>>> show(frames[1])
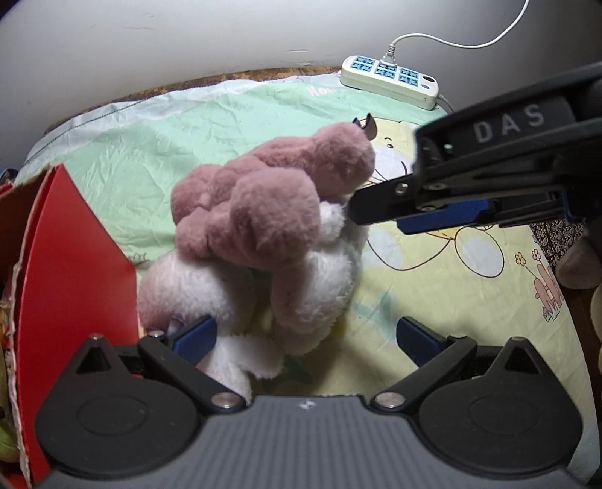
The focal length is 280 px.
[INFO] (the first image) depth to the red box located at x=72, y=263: 114 millimetres.
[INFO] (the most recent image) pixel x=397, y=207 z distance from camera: 113 millimetres.
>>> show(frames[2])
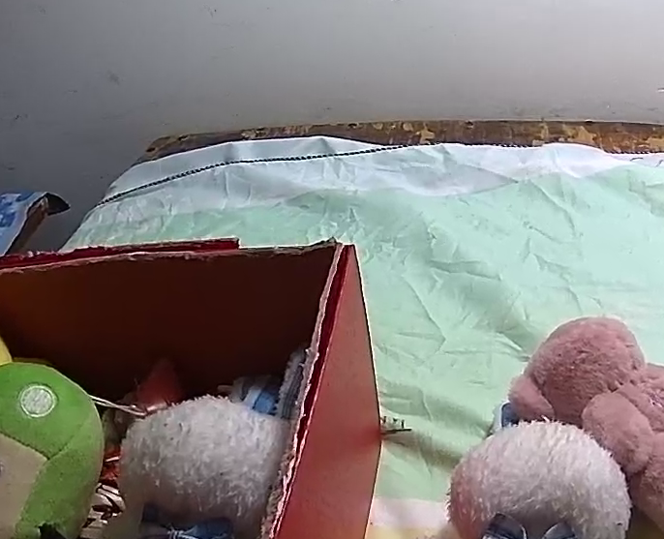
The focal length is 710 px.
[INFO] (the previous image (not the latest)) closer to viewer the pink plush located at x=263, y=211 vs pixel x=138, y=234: The pink plush located at x=263, y=211.
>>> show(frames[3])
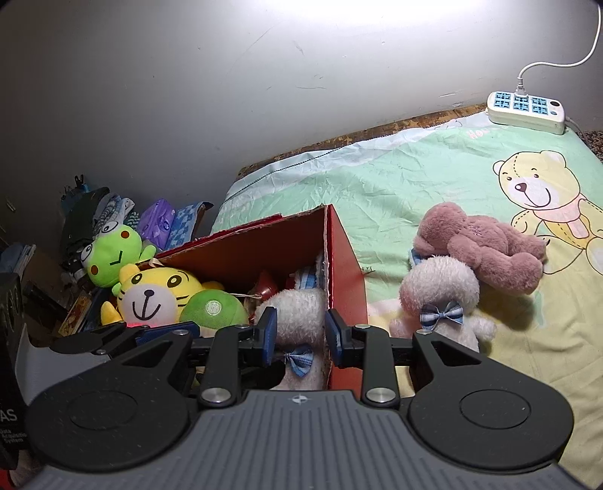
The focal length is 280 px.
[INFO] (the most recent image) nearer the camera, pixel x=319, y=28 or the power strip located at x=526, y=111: The power strip located at x=526, y=111.
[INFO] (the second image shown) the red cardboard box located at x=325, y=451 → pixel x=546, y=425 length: 102 millimetres.
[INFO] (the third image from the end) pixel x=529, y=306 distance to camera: 230 millimetres.
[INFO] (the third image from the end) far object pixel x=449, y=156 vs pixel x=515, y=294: Pixel x=515, y=294.
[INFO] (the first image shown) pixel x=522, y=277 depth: 248 millimetres.
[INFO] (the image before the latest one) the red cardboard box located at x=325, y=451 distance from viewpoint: 257 millimetres.
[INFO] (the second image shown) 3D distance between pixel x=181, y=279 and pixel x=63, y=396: 80 millimetres.
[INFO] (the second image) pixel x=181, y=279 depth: 335 millimetres.
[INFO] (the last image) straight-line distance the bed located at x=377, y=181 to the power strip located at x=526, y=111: 342 millimetres.
